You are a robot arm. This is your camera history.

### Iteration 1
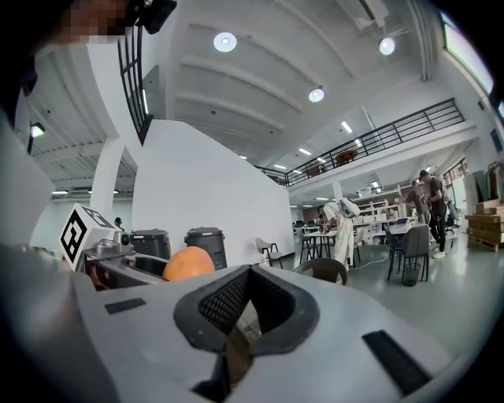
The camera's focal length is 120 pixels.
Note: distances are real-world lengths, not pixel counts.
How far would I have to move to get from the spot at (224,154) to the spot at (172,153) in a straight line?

1.16 meters

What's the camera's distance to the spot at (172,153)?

2.06 meters

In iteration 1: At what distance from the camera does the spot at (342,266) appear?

0.83 meters

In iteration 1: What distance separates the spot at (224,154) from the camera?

2.68 meters


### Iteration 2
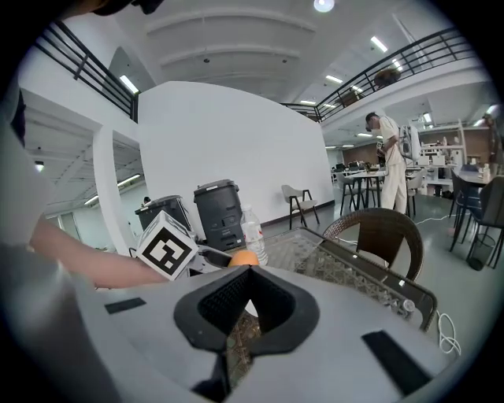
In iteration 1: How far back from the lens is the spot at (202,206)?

2.24 meters

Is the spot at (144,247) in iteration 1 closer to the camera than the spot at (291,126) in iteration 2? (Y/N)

Y

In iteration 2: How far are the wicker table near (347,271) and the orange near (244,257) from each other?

0.31 meters

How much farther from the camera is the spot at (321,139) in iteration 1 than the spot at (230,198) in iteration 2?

4.29 meters

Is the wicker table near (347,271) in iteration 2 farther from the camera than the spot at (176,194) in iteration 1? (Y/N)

N

